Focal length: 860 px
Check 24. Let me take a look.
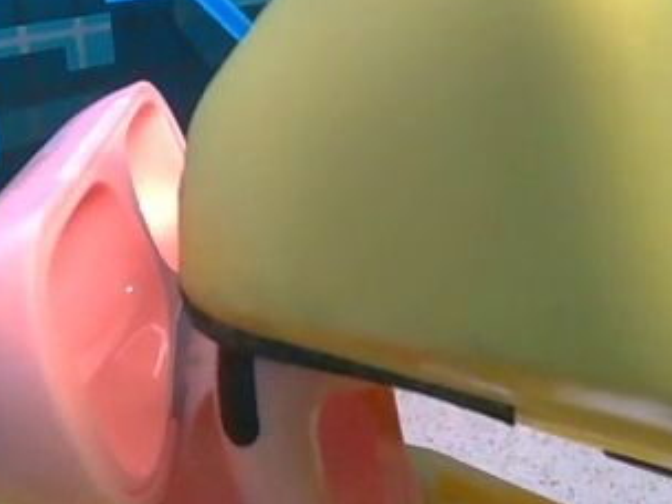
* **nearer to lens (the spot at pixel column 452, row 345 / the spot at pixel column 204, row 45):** the spot at pixel column 452, row 345
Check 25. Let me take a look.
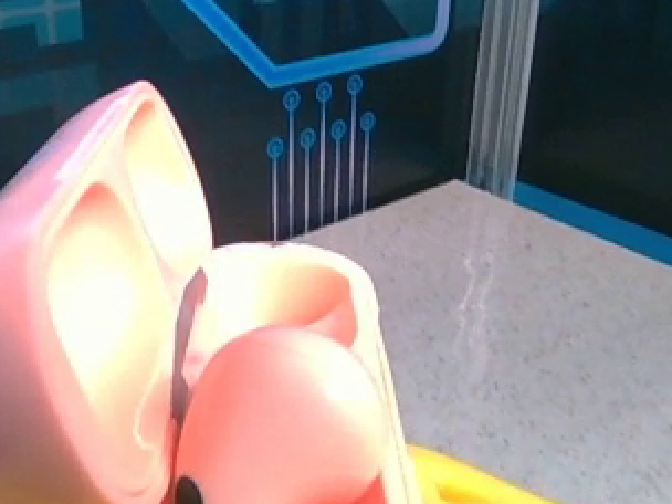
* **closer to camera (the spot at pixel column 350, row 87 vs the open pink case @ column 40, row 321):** the open pink case @ column 40, row 321
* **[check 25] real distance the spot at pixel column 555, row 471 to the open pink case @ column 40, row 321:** 507 millimeters
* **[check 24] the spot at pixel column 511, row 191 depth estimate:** 34 millimeters
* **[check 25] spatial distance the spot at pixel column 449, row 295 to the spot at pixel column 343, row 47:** 232 millimeters
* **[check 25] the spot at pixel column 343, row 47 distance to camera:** 745 millimeters
